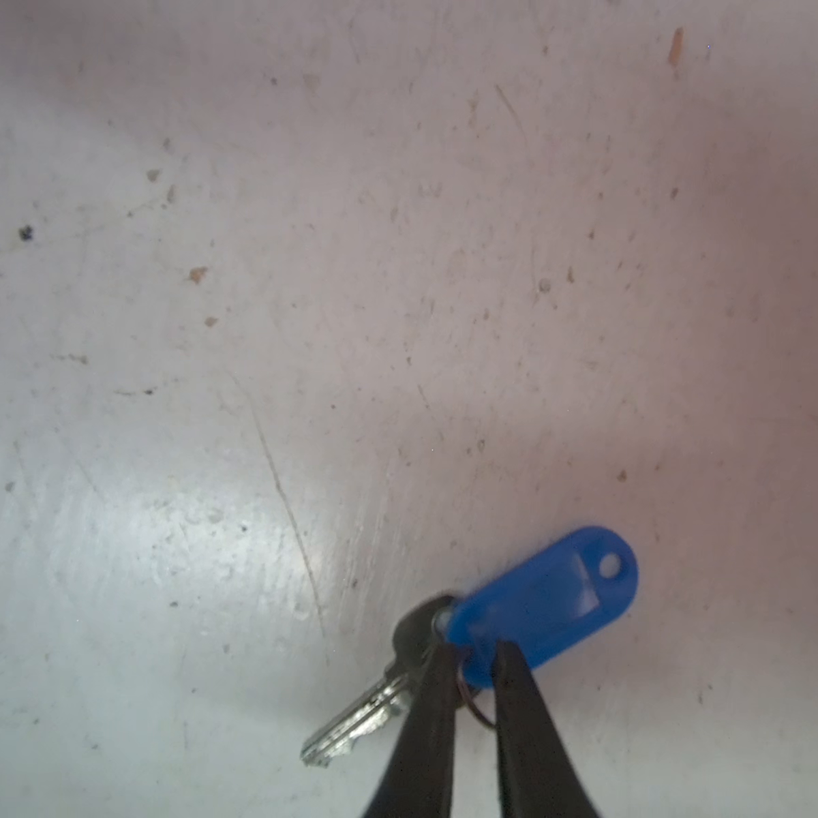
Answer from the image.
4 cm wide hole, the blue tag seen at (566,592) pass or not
yep

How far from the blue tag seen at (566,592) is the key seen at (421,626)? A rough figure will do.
3 cm

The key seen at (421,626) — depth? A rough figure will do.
11 cm

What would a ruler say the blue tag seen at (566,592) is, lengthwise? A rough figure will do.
4 cm

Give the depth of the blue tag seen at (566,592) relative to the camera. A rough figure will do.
11 cm

